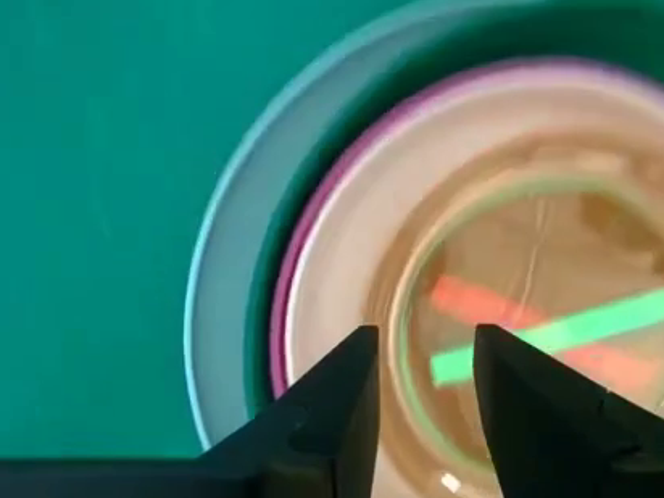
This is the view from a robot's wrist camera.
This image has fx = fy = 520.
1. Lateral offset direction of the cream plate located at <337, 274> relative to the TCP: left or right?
left
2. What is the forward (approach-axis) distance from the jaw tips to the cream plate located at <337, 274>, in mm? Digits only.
71
